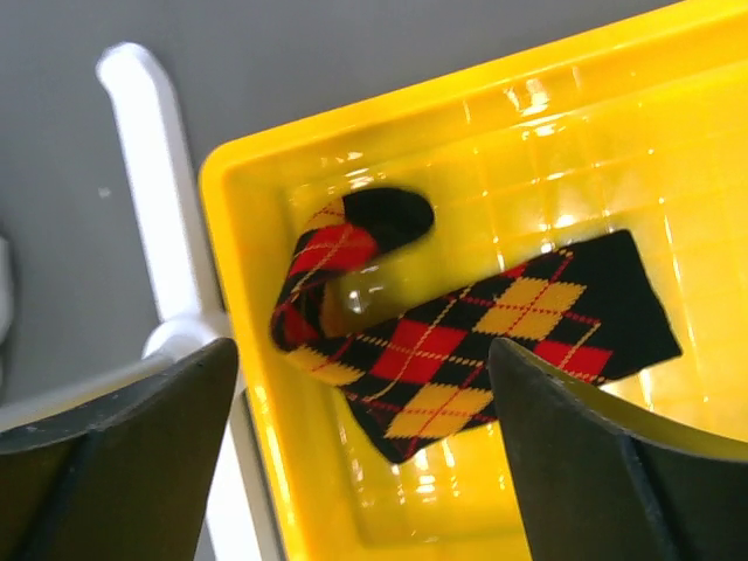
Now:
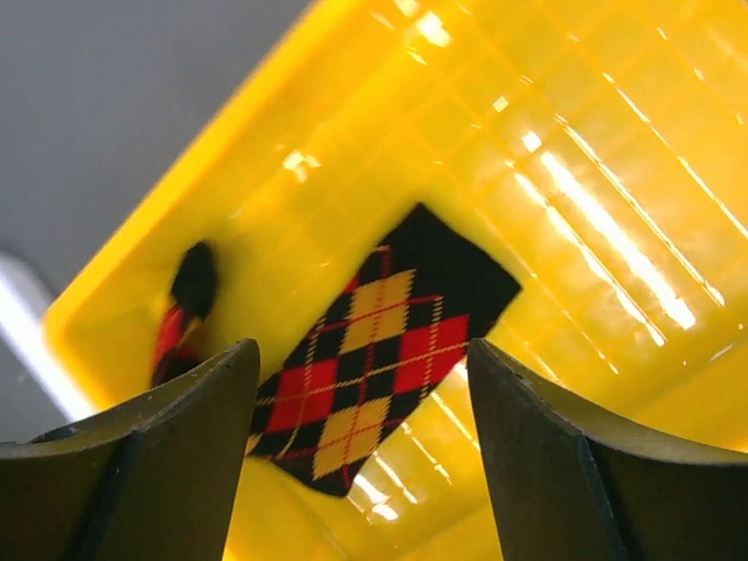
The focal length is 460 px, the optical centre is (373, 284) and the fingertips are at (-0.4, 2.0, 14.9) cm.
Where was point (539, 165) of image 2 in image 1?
out of view
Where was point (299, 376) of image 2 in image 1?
[418, 333]
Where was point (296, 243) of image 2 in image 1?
[477, 206]
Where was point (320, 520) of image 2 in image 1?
[351, 477]
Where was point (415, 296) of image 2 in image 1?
[573, 311]
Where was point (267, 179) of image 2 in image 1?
[480, 135]
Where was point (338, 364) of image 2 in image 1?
[463, 338]
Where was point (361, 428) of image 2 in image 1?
[451, 410]
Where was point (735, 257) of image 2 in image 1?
out of view
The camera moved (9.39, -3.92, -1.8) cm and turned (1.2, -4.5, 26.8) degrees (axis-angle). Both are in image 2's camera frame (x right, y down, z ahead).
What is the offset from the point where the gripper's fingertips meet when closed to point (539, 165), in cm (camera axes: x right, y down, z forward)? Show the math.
Same point in image 1: out of view, so can't triangulate
Depth: about 22.4 cm
Right of the camera = (x - centre x) * depth / focal length = (539 - 373) * 22.4 / 460 = 8.1 cm
Down from the camera = (y - centre y) * depth / focal length = (165 - 284) * 22.4 / 460 = -5.8 cm
Offset = (right, down, depth) - fingertips = (8.1, -5.8, 22.4) - (-0.4, 2.0, 14.9) = (8.5, -7.8, 7.5) cm
Between the fingers? no
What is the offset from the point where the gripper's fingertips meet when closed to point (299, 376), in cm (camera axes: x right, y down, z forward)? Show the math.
Same point in image 1: (418, 333)
Lens distortion: small
Without the rotation = (418, 333) rotated by (-1.2, 4.5, -26.8) degrees = (473, 309)
Parallax in x = 473 - 299 = 174 px
Pixels from centre = 473 - 373 = 100 px
Depth = (focal length * move right - pixels from centre * move ahead) / parallax = (460 * 9.39 - 100 * (-1.8)) / 174 = (4319.4 - (-180)) / 174 = 4499.4 / 174 = 25.9 cm
Right of the camera = (x - centre x) * depth / focal length = (299 - 373) * 25.9 / 460 = -4.2 cm
Down from the camera = (y - centre y) * depth / focal length = (376 - 284) * 25.9 / 460 = 5.2 cm
Offset = (right, down, depth) - fingertips = (-4.2, 5.2, 25.9) - (-0.4, 2.0, 14.9) = (-3.8, 3.2, 11.0) cm
Between the fingers? no
